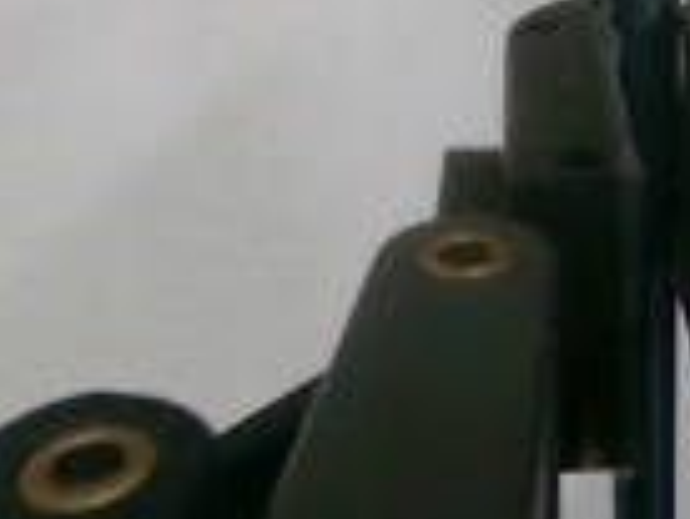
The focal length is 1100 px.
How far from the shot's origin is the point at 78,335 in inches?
7.42

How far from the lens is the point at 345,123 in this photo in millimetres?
214

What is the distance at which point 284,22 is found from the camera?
0.734 ft

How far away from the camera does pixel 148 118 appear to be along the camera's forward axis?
0.21 m

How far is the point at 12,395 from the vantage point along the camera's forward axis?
0.18 metres

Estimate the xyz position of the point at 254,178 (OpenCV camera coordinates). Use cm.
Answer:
(-1.5, -1.5, 20.6)

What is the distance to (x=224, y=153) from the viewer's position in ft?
0.68

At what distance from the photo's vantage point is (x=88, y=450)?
6.3 centimetres

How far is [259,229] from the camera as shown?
7.91 inches

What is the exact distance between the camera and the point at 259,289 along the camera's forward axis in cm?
19.5
